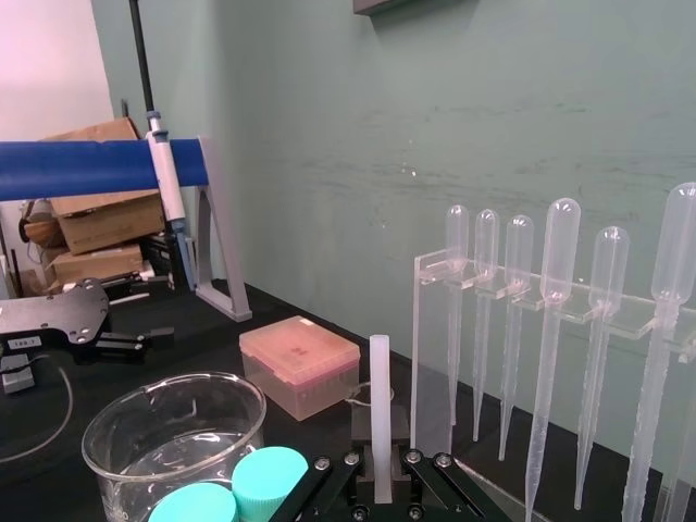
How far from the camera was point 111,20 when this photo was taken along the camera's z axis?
1.953 meters

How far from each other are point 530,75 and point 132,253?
1509mm

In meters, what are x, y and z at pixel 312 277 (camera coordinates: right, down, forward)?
(-0.104, 0.026, 1.133)

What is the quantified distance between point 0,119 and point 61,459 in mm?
2305

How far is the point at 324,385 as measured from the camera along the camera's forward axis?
16.75 inches

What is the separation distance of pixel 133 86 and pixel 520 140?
1934 millimetres

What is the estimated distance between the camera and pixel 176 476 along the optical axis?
192 millimetres

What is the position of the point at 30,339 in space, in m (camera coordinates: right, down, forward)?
(-0.255, 0.057, 0.337)

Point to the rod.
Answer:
(378,401)

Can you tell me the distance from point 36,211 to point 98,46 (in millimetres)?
967

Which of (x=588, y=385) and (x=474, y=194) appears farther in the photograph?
(x=474, y=194)

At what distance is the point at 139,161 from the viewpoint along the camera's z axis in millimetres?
569

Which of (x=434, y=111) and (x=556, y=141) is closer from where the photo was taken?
(x=556, y=141)

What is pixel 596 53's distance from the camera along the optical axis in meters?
0.529

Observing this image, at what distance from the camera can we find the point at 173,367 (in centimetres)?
52.5

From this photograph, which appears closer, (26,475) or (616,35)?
(26,475)

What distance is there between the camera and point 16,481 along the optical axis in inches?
13.85

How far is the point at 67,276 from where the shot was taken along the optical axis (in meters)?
1.539
